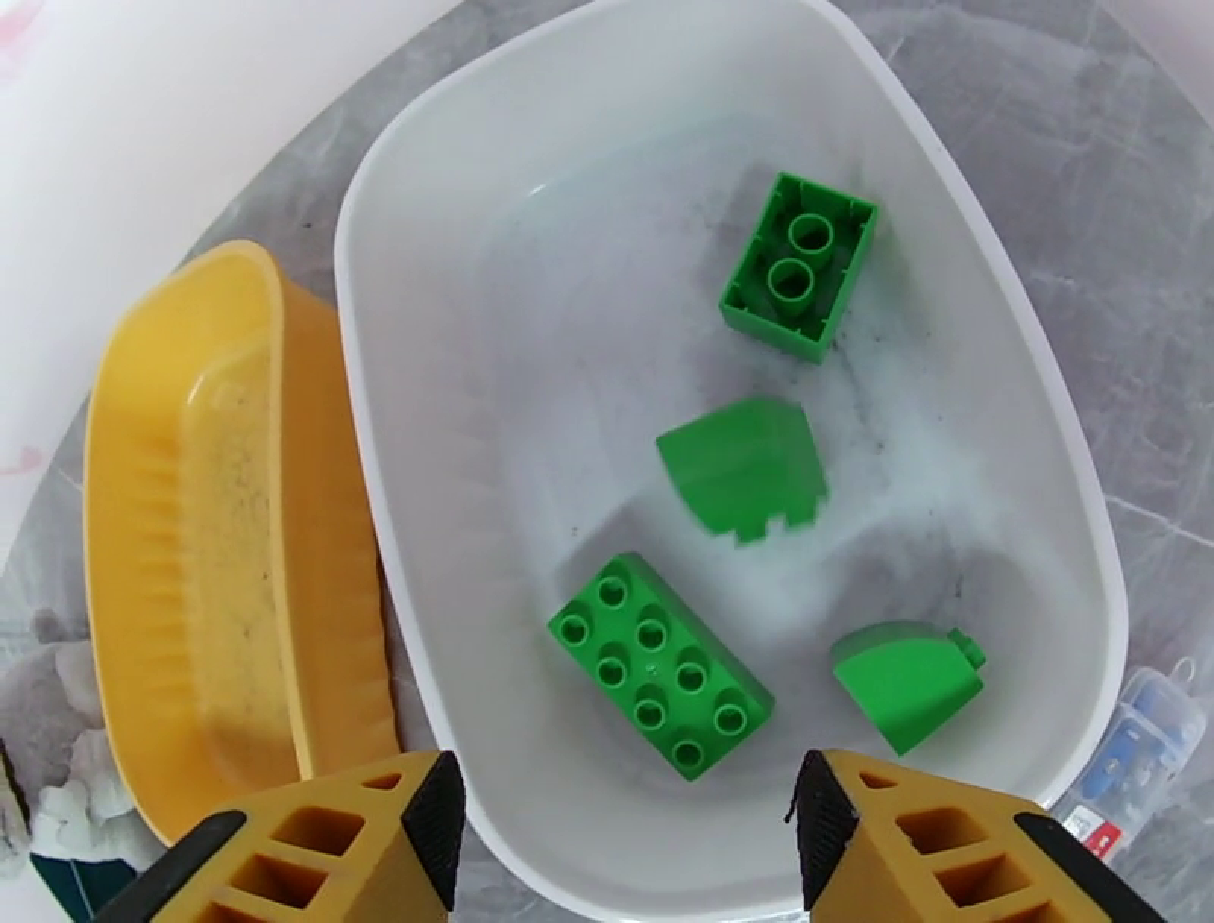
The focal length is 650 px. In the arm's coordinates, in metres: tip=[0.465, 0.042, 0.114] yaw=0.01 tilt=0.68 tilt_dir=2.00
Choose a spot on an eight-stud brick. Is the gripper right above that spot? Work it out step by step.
Eight-stud brick: at (662, 662)
Spot straight below the gripper: (724, 684)
Gap right in the picture ≈ -0.018 m
Gap up in the picture ≈ 0.005 m
Picture right, in the arm's axes = (cos(yaw), sin(yaw)) = (cos(0.01), sin(0.01)) = (1.000, 0.010)
Picture up, in the arm's axes = (-sin(yaw), cos(yaw)) = (-0.010, 1.000)
Move = gap right * picture right + gap up * picture up = -0.018 * (1.000, 0.010) + 0.005 * (-0.010, 1.000) = (-0.018, 0.005) m
New position = tip + move = (0.465, 0.042) + (-0.018, 0.005) = (0.447, 0.047) m
Length of the move = sqrt((-0.018)^2 + 0.005^2) = 0.019 m
Lined up (within 0.02 m)? 0.019 < 0.02, so yes
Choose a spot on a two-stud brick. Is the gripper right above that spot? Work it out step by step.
Two-stud brick: at (800, 264)
Spot straight below the gripper: (724, 684)
Gap right in the picture ≈ 0.026 m
Gap up in the picture ≈ 0.115 m
Picture right, in the arm's axes = (cos(yaw), sin(yaw)) = (cos(0.01), sin(0.01)) = (1.000, 0.010)
Picture up, in the arm's axes = (-sin(yaw), cos(yaw)) = (-0.010, 1.000)
Move = gap right * picture right + gap up * picture up = 0.026 * (1.000, 0.010) + 0.115 * (-0.010, 1.000) = (0.025, 0.115) m
New position = tip + move = (0.465, 0.042) + (0.025, 0.115) = (0.490, 0.157) m
Length of the move = sqrt(0.025^2 + 0.115^2) = 0.118 m
Lined up (within 0.02 m)? 0.118 >= 0.02, so no
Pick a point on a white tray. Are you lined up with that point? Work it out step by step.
White tray: at (456, 198)
Spot straight below the gripper: (724, 684)
Gap right in the picture ≈ -0.084 m
Gap up in the picture ≈ 0.155 m
Picture right, in the arm's axes = (cos(yaw), sin(yaw)) = (cos(0.01), sin(0.01)) = (1.000, 0.010)
Picture up, in the arm's axes = (-sin(yaw), cos(yaw)) = (-0.010, 1.000)
Move = gap right * picture right + gap up * picture up = -0.084 * (1.000, 0.010) + 0.155 * (-0.010, 1.000) = (-0.086, 0.154) m
New position = tip + move = (0.465, 0.042) + (-0.086, 0.154) = (0.379, 0.196) m
Length of the move = sqrt((-0.086)^2 + 0.154^2) = 0.176 m
Lined up (within 0.02 m)? 0.176 >= 0.02, so no
